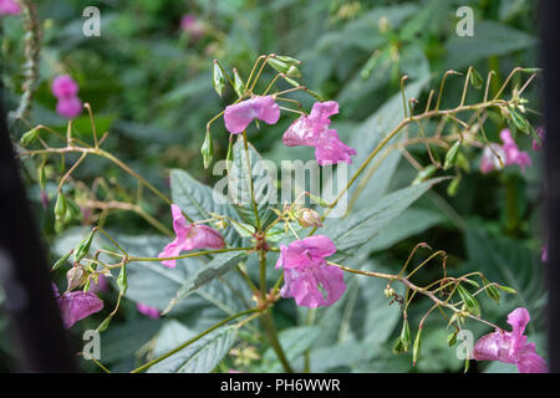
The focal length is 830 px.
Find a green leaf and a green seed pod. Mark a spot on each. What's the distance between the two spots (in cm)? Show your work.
Green leaf: at (372, 219), depth: about 45.6 cm
Green seed pod: at (208, 149), depth: about 41.5 cm
Gap in the image plane: about 9.4 cm
Depth gap = 45.6 - 41.5 = 4.1 cm
Distance = sqrt(gap in the image plane^2 + depth gap^2) = sqrt(9.4^2 + 4.1^2) = 10.3 cm
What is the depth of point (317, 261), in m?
0.406
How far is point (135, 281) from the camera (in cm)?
56.5
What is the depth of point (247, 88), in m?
0.404
